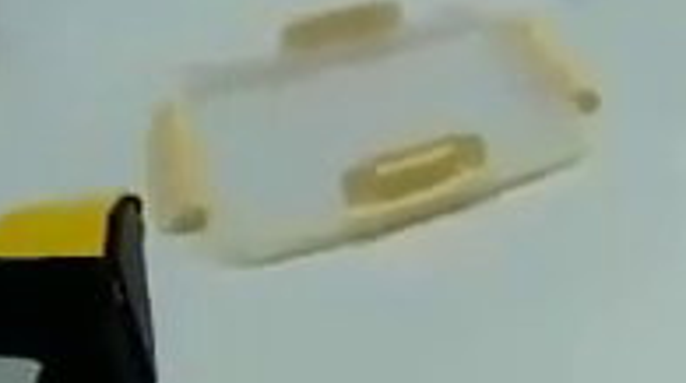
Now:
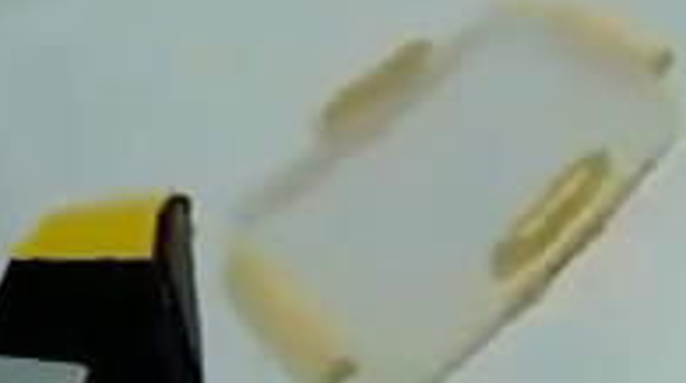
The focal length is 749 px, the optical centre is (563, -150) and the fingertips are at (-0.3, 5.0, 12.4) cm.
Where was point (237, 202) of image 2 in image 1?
[192, 75]
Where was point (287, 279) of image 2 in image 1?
[195, 139]
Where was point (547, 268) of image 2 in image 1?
[397, 217]
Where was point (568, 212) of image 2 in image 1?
[429, 175]
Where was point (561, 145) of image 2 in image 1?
[448, 123]
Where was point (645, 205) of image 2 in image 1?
[517, 205]
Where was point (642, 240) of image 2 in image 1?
[500, 230]
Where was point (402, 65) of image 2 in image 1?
[369, 16]
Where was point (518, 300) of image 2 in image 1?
[362, 231]
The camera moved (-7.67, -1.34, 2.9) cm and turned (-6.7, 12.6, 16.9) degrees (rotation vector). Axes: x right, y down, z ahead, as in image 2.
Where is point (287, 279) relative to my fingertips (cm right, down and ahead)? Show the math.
Same point in image 1: (195, 139)
Lens distortion: noticeable, but triangulation still works here
Without the rotation = (195, 139) rotated by (6.7, -12.6, -16.9) degrees = (92, 199)
Parallax in x = 92 - 287 = -195 px
Pixels from centre = 92 - 563 = -471 px
Depth = (focal length × move right - pixels from centre × move ahead) / parallax = (749 × (-7.67) - (-471) × 2.9) / (-195) = (-5744.83 - (-1365.9)) / (-195) = -4378.93 / (-195) = 22.5 cm
Right of the camera ≈ -9.9 cm
Down from the camera ≈ 15.6 cm
From the fingertips = (right, down, depth) - fingertips = (-9.9, 15.6, 22.5) - (-0.3, 5.0, 12.4) = (-9.6, 10.6, 10.1) cm
Is that point where the fingertips would close? no
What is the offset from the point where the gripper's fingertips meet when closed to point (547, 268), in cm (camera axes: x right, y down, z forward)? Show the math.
Same point in image 1: (397, 217)
Lens distortion: noticeable, but triangulation still works here
Without the rotation = (397, 217) rotated by (6.7, -12.6, -16.9) degrees = (335, 188)
Parallax in x = 335 - 547 = -212 px
Pixels from centre = 335 - 563 = -228 px
Depth = (focal length × move right - pixels from centre × move ahead) / parallax = (749 × (-7.67) - (-228) × 2.9) / (-212) = (-5744.83 - (-661.2)) / (-212) = -5083.63 / (-212) = 24.0 cm
Right of the camera ≈ -0.6 cm
Down from the camera ≈ 15.1 cm
From the fingertips = (right, down, depth) - fingertips = (-0.6, 15.1, 24.0) - (-0.3, 5.0, 12.4) = (-0.3, 10.1, 11.6) cm
Is that point where the fingertips would close? no
